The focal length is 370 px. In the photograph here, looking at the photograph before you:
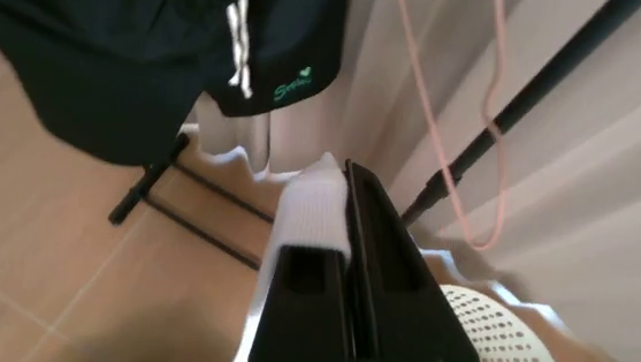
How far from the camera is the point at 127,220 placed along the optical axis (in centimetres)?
123.1

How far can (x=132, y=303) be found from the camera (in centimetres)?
111.4

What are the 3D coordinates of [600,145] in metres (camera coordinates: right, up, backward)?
(0.493, 0.062, -0.665)

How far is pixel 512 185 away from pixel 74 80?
848mm

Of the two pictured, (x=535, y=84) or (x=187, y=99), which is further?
(x=187, y=99)

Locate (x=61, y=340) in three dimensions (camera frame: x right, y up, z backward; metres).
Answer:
(-0.750, -0.462, -1.033)

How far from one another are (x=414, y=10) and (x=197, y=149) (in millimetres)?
983

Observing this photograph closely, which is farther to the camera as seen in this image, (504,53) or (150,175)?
(150,175)

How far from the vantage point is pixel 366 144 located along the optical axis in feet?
3.382

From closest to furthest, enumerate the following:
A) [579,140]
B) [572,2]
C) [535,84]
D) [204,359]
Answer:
[535,84]
[572,2]
[579,140]
[204,359]

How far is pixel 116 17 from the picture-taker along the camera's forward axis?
0.386 metres

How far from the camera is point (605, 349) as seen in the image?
4.084 feet

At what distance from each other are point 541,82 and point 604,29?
0.063 meters

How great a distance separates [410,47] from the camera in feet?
2.290

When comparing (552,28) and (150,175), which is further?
(150,175)

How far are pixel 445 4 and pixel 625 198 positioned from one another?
515mm

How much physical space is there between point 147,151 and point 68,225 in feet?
2.543

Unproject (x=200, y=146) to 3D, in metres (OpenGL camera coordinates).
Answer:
(-0.428, 0.121, -1.324)

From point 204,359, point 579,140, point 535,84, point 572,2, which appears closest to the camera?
point 535,84

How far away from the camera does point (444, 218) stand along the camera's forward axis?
109.8cm

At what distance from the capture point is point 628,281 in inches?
35.98

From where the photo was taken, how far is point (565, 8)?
0.526 m

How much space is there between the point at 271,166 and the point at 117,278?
1.978ft
